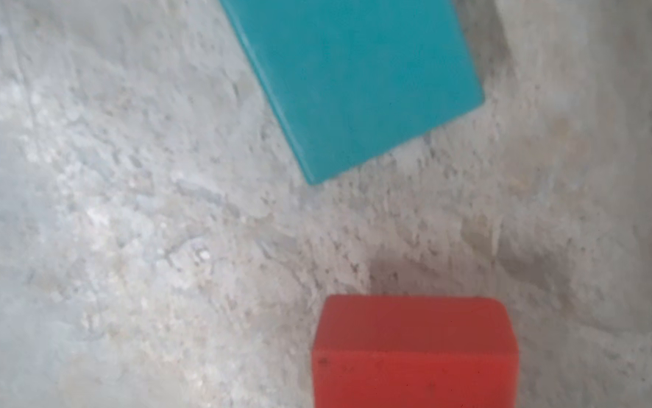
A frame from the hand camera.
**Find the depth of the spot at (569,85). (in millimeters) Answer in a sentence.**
The spot at (569,85) sits 85 mm from the camera.

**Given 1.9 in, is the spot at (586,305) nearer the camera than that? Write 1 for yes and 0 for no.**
0

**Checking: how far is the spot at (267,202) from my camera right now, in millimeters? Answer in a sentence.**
From the lens, the spot at (267,202) is about 96 mm away.

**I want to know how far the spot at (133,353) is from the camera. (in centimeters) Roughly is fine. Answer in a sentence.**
In camera coordinates, the spot at (133,353) has a depth of 11 cm.

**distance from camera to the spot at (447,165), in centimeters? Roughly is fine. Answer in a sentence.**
The z-distance from the camera to the spot at (447,165) is 9 cm.

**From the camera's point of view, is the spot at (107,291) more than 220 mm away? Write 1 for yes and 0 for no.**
0

